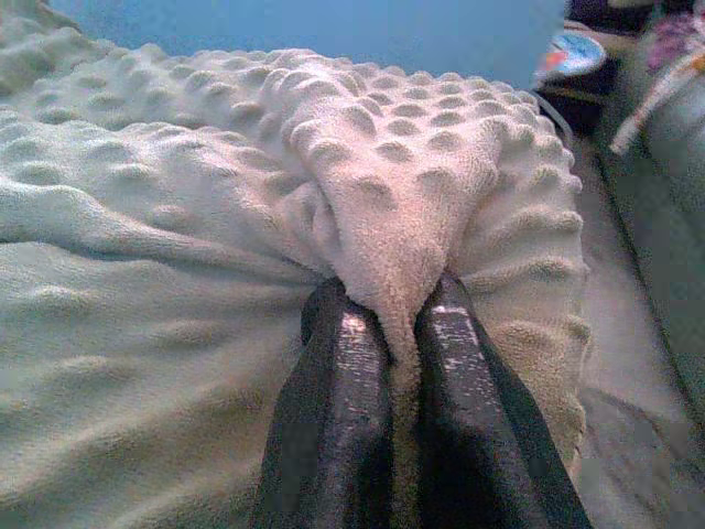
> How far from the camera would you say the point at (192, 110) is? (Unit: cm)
16.3cm.
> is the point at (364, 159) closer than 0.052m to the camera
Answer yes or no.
No.
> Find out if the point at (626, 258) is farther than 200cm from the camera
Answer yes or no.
No.
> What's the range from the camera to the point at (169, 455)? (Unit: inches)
3.0in.
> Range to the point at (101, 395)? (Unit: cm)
8.1cm.
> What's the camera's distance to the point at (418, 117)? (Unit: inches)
6.3in.
